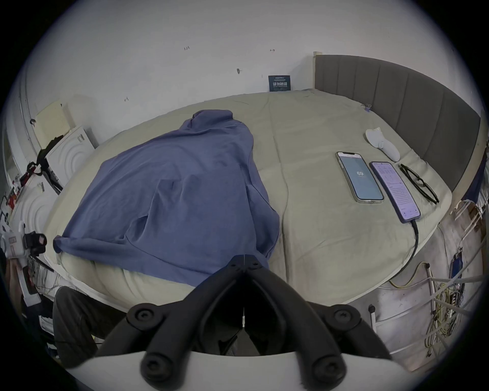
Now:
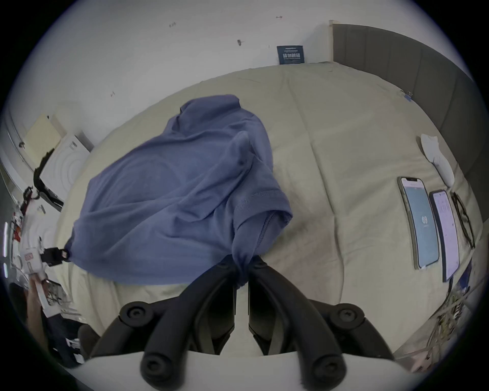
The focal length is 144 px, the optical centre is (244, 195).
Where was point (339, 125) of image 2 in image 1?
[297, 127]
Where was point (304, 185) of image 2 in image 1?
[264, 155]
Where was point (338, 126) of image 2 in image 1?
[296, 128]
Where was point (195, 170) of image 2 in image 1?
[196, 149]
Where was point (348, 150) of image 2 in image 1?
[299, 139]
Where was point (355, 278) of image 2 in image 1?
[299, 201]
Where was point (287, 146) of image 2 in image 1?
[257, 138]
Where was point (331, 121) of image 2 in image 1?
[292, 125]
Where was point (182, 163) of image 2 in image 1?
[187, 146]
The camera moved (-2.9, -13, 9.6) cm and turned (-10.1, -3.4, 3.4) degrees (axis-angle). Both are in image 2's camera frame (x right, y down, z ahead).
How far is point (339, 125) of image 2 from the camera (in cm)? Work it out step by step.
In image 1: (297, 127)
Lens distortion: too large to triangulate
Depth by eye ~ 23.0 cm
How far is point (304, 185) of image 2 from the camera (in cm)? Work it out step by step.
In image 1: (264, 155)
Lens distortion: small
With the camera's turn undone = (264, 155) rotated by (10.1, 3.4, -3.4) degrees = (271, 124)
Shift in y = 124 - 185 = -61 px
Pixels from centre = 124 - 195 = -71 px
Depth = (focal length * move down - pixels from centre * move ahead) / shift = (144 * (-13) - (-71) * 9.6) / (-61) = (-1872 - (-681.6)) / (-61) = -1190.4 / (-61) = 19.5 cm
